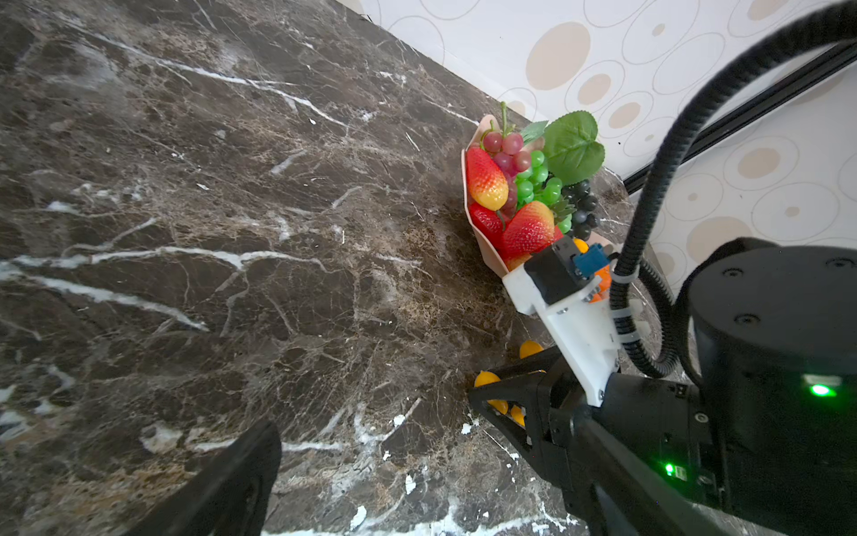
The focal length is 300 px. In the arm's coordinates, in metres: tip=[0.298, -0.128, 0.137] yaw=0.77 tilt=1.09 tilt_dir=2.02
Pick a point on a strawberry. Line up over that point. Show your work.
Strawberry: at (486, 179)
Spot straight below the gripper: (314, 449)
Offset right in the picture ~ 0.097 m
Offset up in the picture ~ 0.198 m
Picture right, in the arm's axes = (cos(yaw), sin(yaw)) = (cos(0.77), sin(0.77)) = (0.718, 0.696)
Picture up, in the arm's axes = (-sin(yaw), cos(yaw)) = (-0.696, 0.718)
Move = offset right * picture right + offset up * picture up = 0.097 * (0.718, 0.696) + 0.198 * (-0.696, 0.718) = (-0.068, 0.210) m
Target = tip + move = (0.298, -0.128) + (-0.068, 0.210) = (0.230, 0.082) m
Length of the move = sqrt((-0.068)**2 + 0.210**2) = 0.221 m
Lined up to begin with (within 0.02 m)? 0.221 >= 0.02, so no
